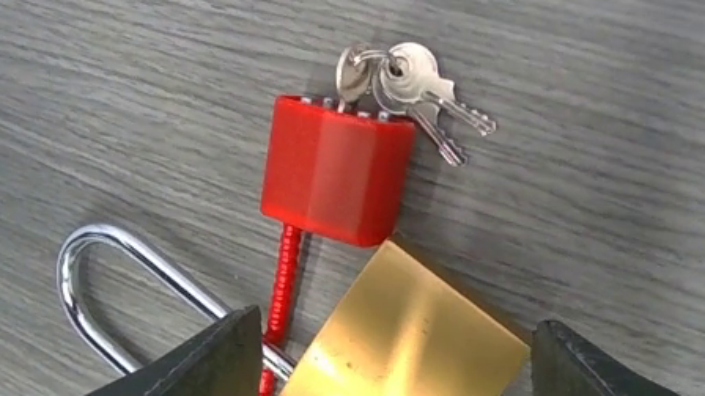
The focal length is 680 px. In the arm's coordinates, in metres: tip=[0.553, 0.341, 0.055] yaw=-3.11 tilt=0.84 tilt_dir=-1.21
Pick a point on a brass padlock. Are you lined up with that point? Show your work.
Brass padlock: at (416, 355)
Spot straight below the gripper: (413, 315)
Gap right in the picture ≈ 0.001 m
Gap up in the picture ≈ -0.010 m
Picture right, in the arm's axes = (cos(yaw), sin(yaw)) = (cos(-3.11), sin(-3.11)) = (-1.000, -0.032)
Picture up, in the arm's axes = (-sin(yaw), cos(yaw)) = (0.032, -1.000)
Move = gap right * picture right + gap up * picture up = 0.001 * (-1.000, -0.032) + (-0.010) * (0.032, -1.000) = (-0.001, 0.010) m
Goal = tip + move = (0.553, 0.341) + (-0.001, 0.010) = (0.552, 0.351) m
Length of the move = sqrt((-0.001)^2 + 0.010^2) = 0.010 m
Lined up (within 0.02 m)? 0.010 < 0.02, so yes
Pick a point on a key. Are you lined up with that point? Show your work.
Key: at (411, 77)
Spot straight below the gripper: (413, 315)
Gap right in the picture ≈ -0.005 m
Gap up in the picture ≈ 0.059 m
Picture right, in the arm's axes = (cos(yaw), sin(yaw)) = (cos(-3.11), sin(-3.11)) = (-1.000, -0.032)
Picture up, in the arm's axes = (-sin(yaw), cos(yaw)) = (0.032, -1.000)
Move = gap right * picture right + gap up * picture up = -0.005 * (-1.000, -0.032) + 0.059 * (0.032, -1.000) = (0.007, -0.059) m
Goal = tip + move = (0.553, 0.341) + (0.007, -0.059) = (0.560, 0.282) m
Length of the move = sqrt(0.007^2 + (-0.059)^2) = 0.059 m
Lined up (within 0.02 m)? 0.059 >= 0.02, so no
